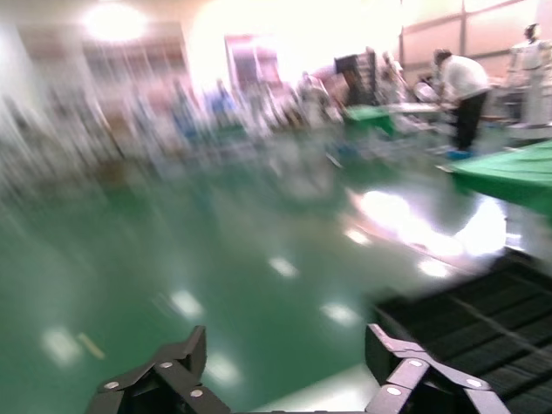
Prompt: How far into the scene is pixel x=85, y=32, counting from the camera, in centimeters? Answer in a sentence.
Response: The z-distance from the camera to pixel x=85, y=32 is 581.7 centimeters.

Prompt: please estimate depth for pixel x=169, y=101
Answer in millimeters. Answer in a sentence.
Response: Relative to the camera, pixel x=169, y=101 sits at a depth of 6443 millimeters.

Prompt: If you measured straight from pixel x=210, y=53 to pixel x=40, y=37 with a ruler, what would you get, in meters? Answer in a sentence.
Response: The vector from pixel x=210, y=53 to pixel x=40, y=37 has a length of 2.829 meters.

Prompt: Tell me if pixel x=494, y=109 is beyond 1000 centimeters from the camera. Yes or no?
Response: no

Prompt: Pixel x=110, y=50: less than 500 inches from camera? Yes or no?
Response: yes

